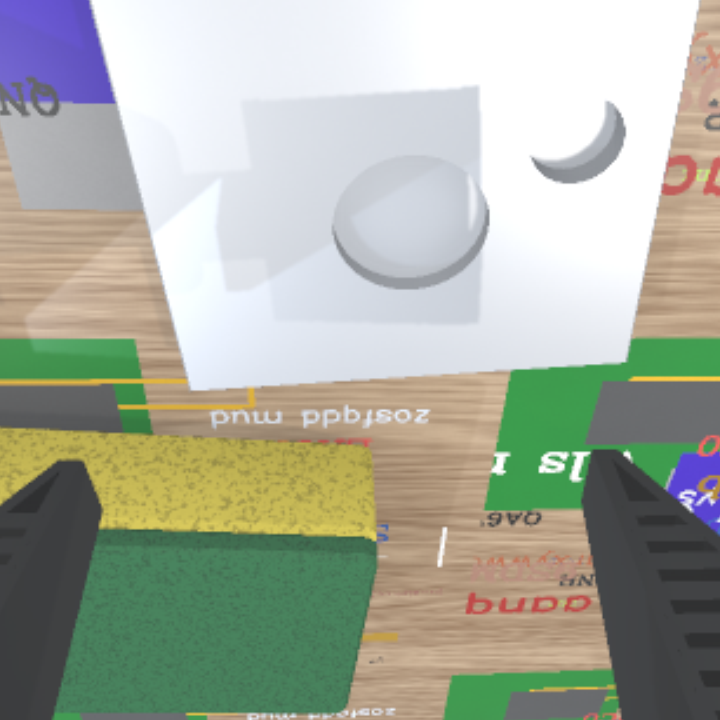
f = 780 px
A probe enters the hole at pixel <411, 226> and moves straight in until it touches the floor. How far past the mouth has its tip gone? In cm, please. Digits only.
0.4
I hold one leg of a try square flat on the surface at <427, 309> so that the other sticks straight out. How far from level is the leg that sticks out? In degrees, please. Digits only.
90
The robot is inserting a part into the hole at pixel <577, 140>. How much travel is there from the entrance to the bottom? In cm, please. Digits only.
0.6
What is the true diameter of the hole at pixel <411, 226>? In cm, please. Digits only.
2.9
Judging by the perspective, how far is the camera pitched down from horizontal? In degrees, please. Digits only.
48
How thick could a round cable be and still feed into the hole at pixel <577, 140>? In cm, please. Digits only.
1.7
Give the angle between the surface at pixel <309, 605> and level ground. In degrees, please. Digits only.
0
